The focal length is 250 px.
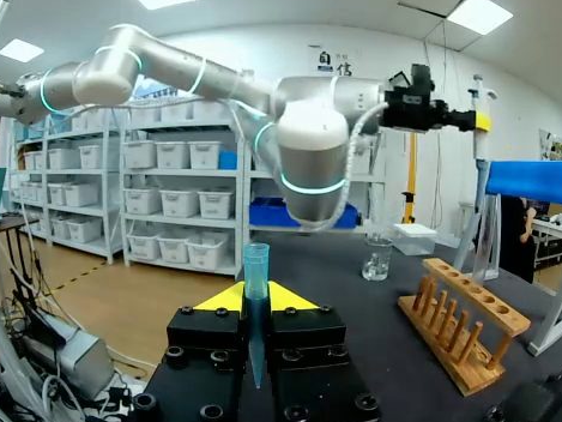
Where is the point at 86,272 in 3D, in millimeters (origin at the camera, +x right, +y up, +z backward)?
(-1780, -621, -1797)

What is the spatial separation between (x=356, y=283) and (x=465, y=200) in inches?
94.28

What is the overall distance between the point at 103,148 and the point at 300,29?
2381mm

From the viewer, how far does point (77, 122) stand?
6.497 ft

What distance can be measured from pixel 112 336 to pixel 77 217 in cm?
200.1

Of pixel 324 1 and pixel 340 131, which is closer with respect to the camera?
pixel 340 131

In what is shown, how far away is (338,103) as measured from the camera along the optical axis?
0.361m

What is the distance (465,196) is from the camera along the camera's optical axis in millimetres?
2406

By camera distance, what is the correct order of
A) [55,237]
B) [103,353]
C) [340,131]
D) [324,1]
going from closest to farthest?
[340,131] → [103,353] → [324,1] → [55,237]

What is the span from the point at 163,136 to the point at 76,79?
2.248 m

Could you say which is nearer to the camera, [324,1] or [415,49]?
[324,1]

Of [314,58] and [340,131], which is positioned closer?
[340,131]

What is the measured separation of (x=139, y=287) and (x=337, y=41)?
3.060m

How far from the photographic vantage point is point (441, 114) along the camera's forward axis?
311 millimetres

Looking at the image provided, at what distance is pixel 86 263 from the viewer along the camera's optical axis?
1981mm

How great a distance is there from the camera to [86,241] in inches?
87.13

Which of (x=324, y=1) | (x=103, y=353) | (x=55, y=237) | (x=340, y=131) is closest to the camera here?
(x=340, y=131)

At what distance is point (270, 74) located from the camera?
7.595 feet

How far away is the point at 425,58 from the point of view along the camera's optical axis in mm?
2197

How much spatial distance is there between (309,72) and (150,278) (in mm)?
2503

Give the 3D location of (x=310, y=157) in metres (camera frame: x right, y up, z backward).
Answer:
(0.039, 0.068, -0.320)

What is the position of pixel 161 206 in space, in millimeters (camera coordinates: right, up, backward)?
(-1144, 29, -2236)

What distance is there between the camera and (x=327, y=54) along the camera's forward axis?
7.408 ft
